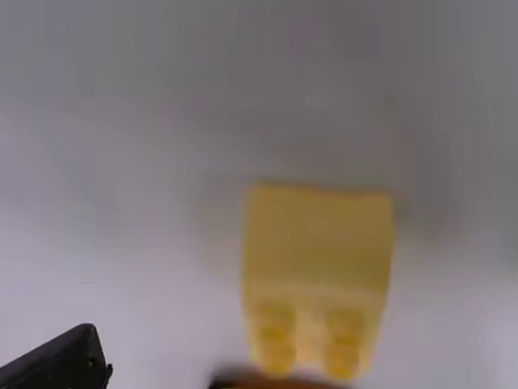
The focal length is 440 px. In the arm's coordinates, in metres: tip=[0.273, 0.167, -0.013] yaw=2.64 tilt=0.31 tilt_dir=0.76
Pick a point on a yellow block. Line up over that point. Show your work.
Yellow block: pixel (319, 239)
Going straight down, the gripper lands at: (316, 318)
Offset right in the picture ≈ 0.001 m
Offset up in the picture ≈ 0.019 m
Picture right, in the arm's axes = (cos(yaw), sin(yaw)) = (cos(2.64), sin(2.64)) = (-0.877, 0.481)
Picture up, in the arm's axes = (-sin(yaw), cos(yaw)) = (-0.481, -0.877)
Move = offset right * picture right + offset up * picture up = 0.001 * (-0.877, 0.481) + 0.019 * (-0.481, -0.877) = (-0.010, -0.016) m
Goal = tip + move = (0.273, 0.167) + (-0.010, -0.016) = (0.263, 0.151) m
Distance to move = sqrt((-0.010)^2 + (-0.016)^2) = 0.019 m
Lined up before the move (within 0.02 m)? 0.019 < 0.02, so yes
